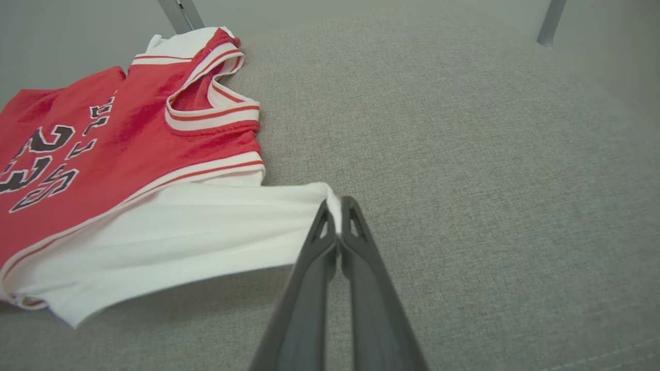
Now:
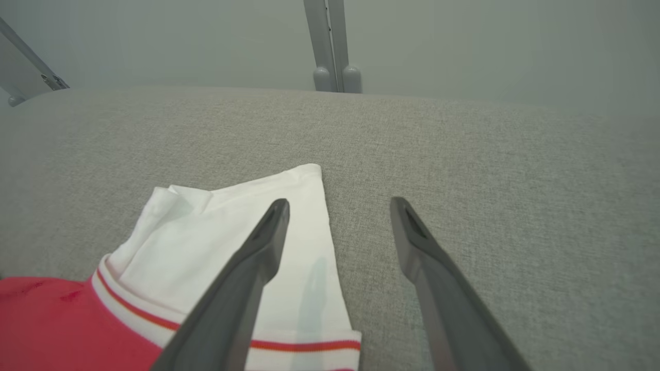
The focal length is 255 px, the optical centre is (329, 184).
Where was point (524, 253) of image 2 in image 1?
[272, 55]
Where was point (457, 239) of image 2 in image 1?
[244, 61]
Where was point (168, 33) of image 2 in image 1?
[55, 67]
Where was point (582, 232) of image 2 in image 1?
[300, 43]
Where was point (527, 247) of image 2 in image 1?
[274, 53]
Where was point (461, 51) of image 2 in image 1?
[288, 22]
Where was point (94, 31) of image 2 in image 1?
out of view
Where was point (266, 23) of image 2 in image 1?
[139, 36]
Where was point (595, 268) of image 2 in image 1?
[301, 49]
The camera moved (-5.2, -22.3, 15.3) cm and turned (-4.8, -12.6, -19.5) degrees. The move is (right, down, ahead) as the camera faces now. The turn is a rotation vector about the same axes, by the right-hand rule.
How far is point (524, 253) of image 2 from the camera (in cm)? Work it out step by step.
Same point in image 1: (272, 55)
Lens distortion: small
With the camera's turn undone = (272, 55) rotated by (4.8, 12.6, 19.5) degrees = (378, 25)
Parallax in y = 25 - 253 = -228 px
Pixels from centre = 25 - 184 = -159 px
Depth = (focal length * move down - pixels from centre * move ahead) / parallax = (255 * (-22.3) - (-159) * 15.3) / (-228) = (-5686.5 - (-2432.7)) / (-228) = -3253.8 / (-228) = 14.3 cm
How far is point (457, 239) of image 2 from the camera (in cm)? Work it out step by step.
Same point in image 1: (244, 61)
Lens distortion: small
With the camera's turn undone = (244, 61) rotated by (4.8, 12.6, 19.5) degrees = (349, 25)
Parallax in y = 25 - 239 = -214 px
Pixels from centre = 25 - 184 = -159 px
Depth = (focal length * move down - pixels from centre * move ahead) / parallax = (255 * (-22.3) - (-159) * 15.3) / (-214) = (-5686.5 - (-2432.7)) / (-214) = -3253.8 / (-214) = 15.2 cm
